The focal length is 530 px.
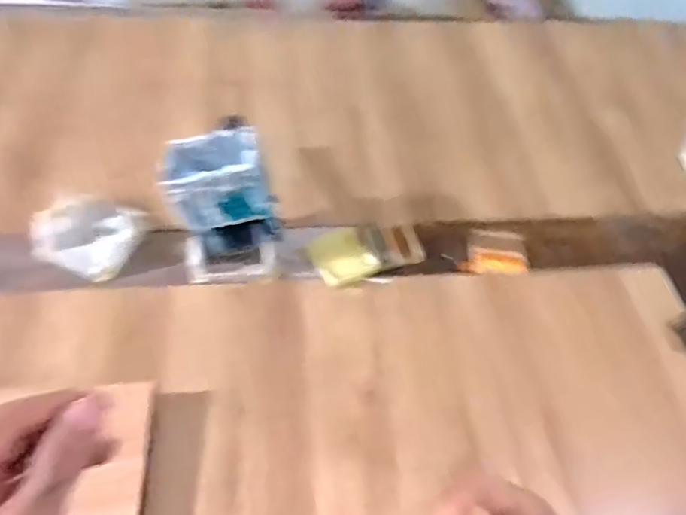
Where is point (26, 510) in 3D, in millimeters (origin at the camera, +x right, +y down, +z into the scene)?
(-137, 109, 232)

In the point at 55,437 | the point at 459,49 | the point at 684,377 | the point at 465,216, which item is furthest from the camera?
the point at 459,49

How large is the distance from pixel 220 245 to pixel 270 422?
0.234 meters

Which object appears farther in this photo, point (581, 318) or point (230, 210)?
point (581, 318)

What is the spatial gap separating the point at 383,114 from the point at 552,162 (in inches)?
11.76

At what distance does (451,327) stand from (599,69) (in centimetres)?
69.0

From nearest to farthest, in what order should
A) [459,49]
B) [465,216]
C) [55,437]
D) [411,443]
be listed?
[55,437] < [411,443] < [465,216] < [459,49]

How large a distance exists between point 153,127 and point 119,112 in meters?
0.068

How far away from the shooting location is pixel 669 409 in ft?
2.189

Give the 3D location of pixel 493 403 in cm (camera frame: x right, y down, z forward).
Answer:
(18.1, 17.6, 64.4)

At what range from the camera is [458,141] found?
0.917 meters

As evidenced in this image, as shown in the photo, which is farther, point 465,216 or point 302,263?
point 465,216

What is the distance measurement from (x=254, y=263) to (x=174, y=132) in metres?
0.320

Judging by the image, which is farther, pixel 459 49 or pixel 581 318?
pixel 459 49

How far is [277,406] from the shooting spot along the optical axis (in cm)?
62.4

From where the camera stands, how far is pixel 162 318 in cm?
66.5

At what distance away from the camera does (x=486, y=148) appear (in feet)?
2.996

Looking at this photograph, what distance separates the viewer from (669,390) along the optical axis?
0.682 m

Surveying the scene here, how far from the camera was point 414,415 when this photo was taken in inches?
24.76

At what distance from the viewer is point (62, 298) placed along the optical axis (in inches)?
24.92

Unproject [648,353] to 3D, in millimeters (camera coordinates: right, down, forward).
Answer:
(403, 126, 704)

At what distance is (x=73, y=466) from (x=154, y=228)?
56.2 centimetres

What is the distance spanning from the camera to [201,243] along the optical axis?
698 millimetres
